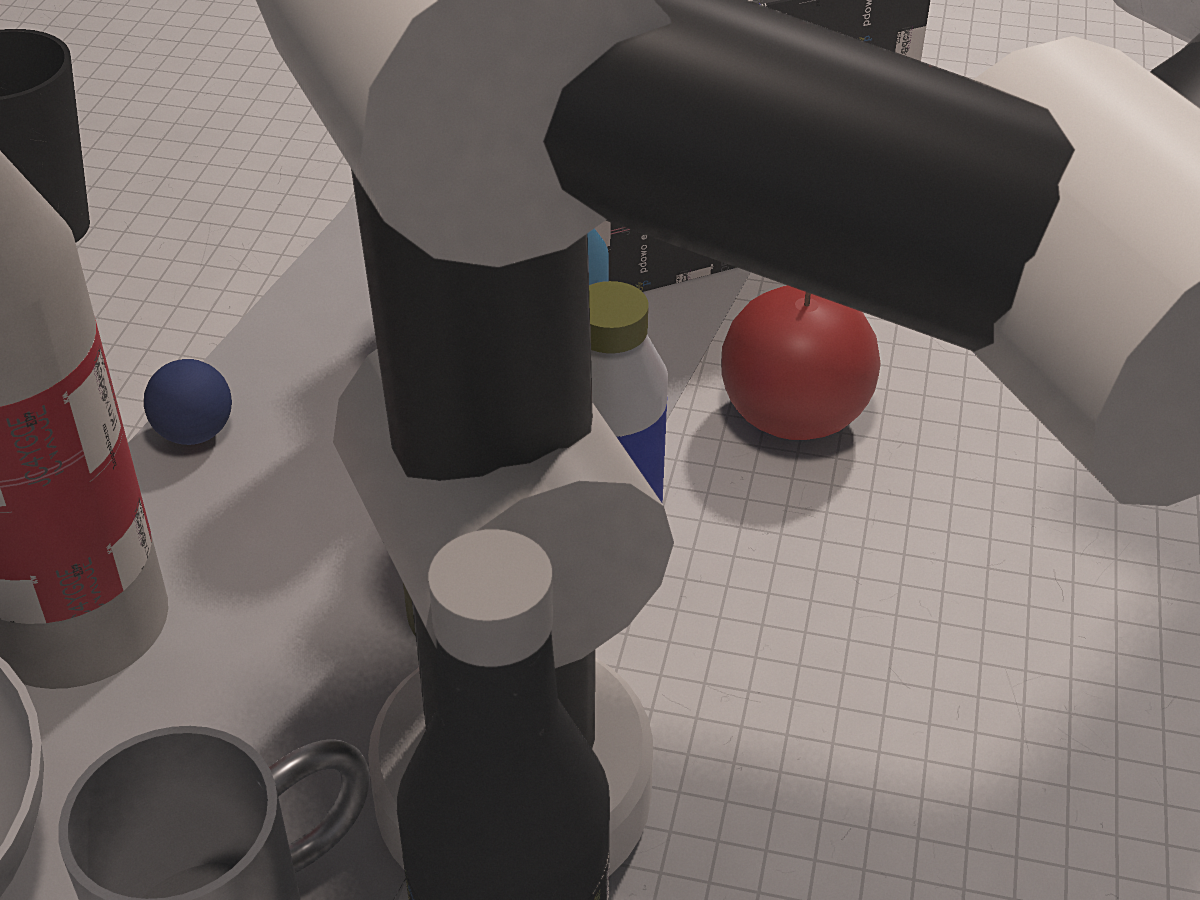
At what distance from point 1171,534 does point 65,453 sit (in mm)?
470

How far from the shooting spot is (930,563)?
716mm

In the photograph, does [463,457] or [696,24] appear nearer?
[696,24]

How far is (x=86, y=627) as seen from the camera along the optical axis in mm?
643

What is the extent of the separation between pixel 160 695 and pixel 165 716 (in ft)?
0.037

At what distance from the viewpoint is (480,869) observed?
0.437m

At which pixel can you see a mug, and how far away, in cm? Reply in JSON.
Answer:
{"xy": [199, 818], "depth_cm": 57.9}

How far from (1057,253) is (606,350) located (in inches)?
11.70

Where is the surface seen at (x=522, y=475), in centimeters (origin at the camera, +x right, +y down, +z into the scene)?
(-2.2, 0.7, 46.3)

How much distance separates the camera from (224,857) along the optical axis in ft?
1.954

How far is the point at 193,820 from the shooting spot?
0.579 meters

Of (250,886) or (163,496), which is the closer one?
(250,886)

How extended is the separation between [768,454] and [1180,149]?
408 mm

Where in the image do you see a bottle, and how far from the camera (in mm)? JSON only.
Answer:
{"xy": [500, 743], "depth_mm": 418}

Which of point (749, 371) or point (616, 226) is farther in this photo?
point (616, 226)

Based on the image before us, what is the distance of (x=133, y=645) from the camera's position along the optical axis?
667 millimetres

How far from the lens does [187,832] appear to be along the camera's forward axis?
0.583 meters

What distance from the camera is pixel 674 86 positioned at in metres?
0.373

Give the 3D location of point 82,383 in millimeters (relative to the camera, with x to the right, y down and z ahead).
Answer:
(-184, -24, 583)
